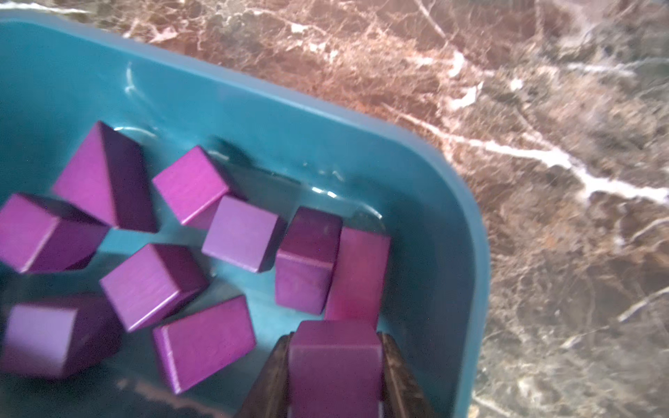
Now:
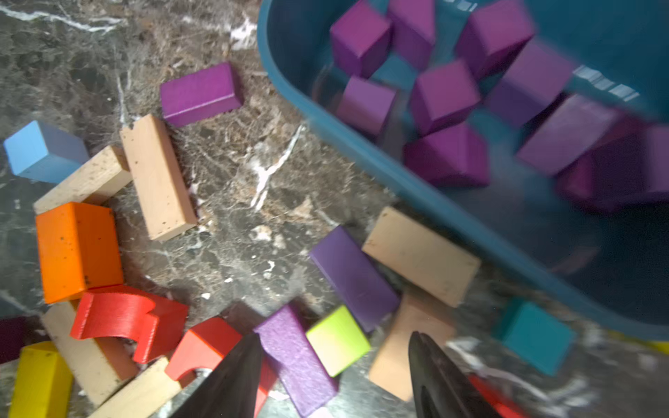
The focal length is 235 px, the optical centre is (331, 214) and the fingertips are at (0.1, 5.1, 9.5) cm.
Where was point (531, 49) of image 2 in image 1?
[227, 208]
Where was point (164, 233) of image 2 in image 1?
out of view
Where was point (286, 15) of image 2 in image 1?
out of view
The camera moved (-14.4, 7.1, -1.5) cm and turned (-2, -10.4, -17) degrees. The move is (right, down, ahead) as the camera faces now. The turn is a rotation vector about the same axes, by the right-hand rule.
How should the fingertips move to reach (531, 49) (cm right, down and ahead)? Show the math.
Same point in image 1: (227, 208)
Lens distortion: small
Corrected for the turn = (227, 208) rotated by (2, 10.4, 17) degrees = (281, 178)
Disparity in x = 281 − 531 = -250 px
Pixels from centre = 281 − 331 = -50 px
Depth = (focal length × move right − pixels from centre × move ahead) ÷ disparity = (235 × (-14.4) − (-50) × (-1.5)) ÷ (-250) = (-3384 − 75) ÷ (-250) = -3459 ÷ (-250) = 13.8 cm
Right of the camera ≈ 11.8 cm
Down from the camera ≈ -9.1 cm
Offset = (right, down, depth) − fingertips = (11.8, -9.1, 13.8) − (0.1, 5.1, 9.5) = (11.7, -14.2, 4.3) cm
Between the fingers? no
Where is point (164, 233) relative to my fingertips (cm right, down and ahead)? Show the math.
Same point in image 1: out of view, so can't triangulate
Depth by eye ≈ 16.9 cm
Right of the camera = (x − centre x) × depth ÷ focal length = (164 − 331) × 16.9 ÷ 235 = -12.0 cm
Down from the camera = (y − centre y) × depth ÷ focal length = (233 − 214) × 16.9 ÷ 235 = 1.4 cm
Offset = (right, down, depth) − fingertips = (-12.0, 1.4, 16.9) − (0.1, 5.1, 9.5) = (-12.1, -3.7, 7.4) cm
Between the fingers? no
